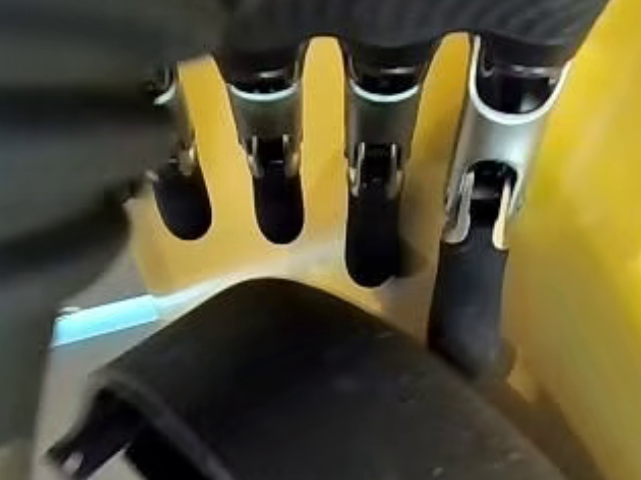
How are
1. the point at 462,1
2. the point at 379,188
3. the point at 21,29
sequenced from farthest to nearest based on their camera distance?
the point at 379,188
the point at 462,1
the point at 21,29

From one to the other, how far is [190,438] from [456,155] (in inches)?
2.85

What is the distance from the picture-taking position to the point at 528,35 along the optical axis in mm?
94

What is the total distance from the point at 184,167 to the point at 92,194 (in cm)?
11.4

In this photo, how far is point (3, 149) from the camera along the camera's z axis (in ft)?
0.16

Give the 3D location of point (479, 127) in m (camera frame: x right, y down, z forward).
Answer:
(0.028, -0.020, 0.118)

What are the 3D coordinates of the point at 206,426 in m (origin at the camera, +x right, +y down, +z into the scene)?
(-0.020, 0.032, 0.109)

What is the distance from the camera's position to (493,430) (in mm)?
118

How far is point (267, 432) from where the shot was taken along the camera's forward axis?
109mm

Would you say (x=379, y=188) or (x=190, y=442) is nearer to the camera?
(x=190, y=442)

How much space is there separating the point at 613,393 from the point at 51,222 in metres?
0.15

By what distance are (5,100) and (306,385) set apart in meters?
0.08

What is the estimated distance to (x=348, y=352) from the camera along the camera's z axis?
0.401ft

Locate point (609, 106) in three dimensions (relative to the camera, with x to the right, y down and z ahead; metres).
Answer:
(0.073, -0.033, 0.167)

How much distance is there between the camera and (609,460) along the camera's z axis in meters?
0.17

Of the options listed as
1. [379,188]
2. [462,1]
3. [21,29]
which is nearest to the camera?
[21,29]

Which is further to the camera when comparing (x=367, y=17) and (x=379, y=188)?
(x=379, y=188)

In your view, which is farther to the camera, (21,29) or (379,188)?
(379,188)

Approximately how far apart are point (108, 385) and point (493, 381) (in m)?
0.10

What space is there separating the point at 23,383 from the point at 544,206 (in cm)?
14.3

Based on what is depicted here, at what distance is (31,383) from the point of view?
0.205ft

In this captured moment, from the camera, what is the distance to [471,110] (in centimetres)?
11.8

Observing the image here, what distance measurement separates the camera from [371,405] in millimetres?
115
